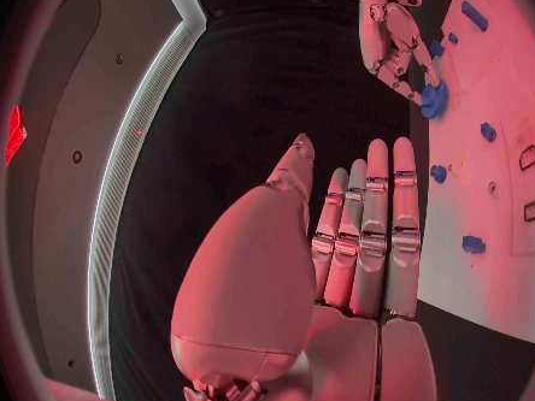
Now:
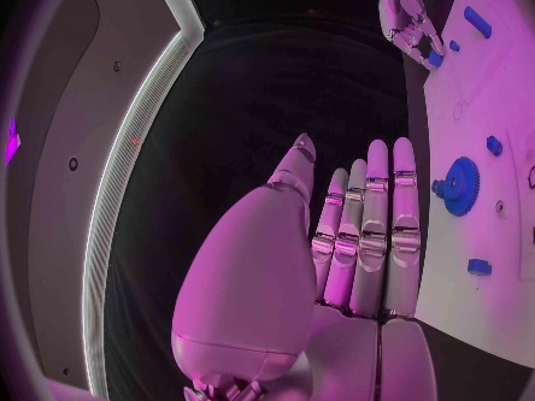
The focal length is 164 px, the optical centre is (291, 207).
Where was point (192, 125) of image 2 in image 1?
[195, 116]
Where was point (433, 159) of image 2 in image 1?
[430, 148]
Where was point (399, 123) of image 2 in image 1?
[400, 116]
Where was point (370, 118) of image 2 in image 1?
[371, 110]
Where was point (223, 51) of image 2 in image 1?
[226, 42]
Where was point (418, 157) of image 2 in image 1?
[417, 146]
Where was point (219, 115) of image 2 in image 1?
[223, 105]
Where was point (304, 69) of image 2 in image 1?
[306, 61]
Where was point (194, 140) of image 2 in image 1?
[197, 130]
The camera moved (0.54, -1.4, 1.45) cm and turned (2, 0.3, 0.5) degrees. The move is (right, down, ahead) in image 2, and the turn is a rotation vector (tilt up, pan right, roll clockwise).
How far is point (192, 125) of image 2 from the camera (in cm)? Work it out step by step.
Match in image 1: (195, 116)
Lens distortion: too large to triangulate
Depth by eye ~ 81.3 cm
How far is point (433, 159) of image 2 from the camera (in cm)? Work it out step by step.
Match in image 1: (430, 148)
Lens distortion: too large to triangulate
Depth by eye ~ 22.3 cm
